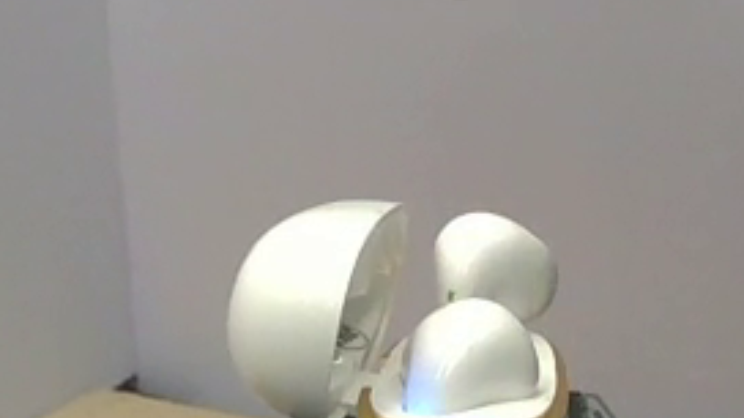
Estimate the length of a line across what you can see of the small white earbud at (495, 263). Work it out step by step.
Actual span ~ 1.7 cm
Endpoints: (437, 249), (556, 279)
Span in the image = sqrt((556 - 437)**2 + (279 - 249)**2) = 123 px
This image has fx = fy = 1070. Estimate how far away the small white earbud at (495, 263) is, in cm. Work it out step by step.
Depth = focal length * actual span / span in the image = 1070 * 1.7 / 123 = 14.8 cm
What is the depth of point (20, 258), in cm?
84.4
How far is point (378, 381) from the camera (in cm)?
11.8
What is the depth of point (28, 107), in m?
0.833
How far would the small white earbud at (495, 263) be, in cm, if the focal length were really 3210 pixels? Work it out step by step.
Depth = focal length * actual span / span in the image = 3210 * 1.7 / 123 = 44.4 cm
